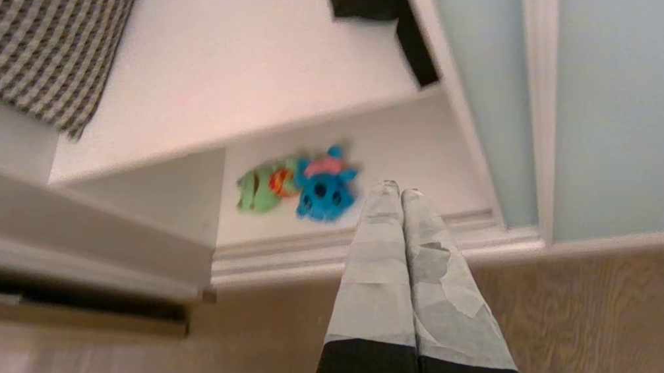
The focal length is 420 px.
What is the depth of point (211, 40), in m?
0.69
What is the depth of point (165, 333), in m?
1.15
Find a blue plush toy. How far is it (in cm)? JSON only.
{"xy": [322, 176], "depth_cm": 100.8}
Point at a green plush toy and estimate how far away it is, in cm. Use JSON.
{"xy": [267, 186], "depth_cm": 107.9}
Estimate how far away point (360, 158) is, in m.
1.09
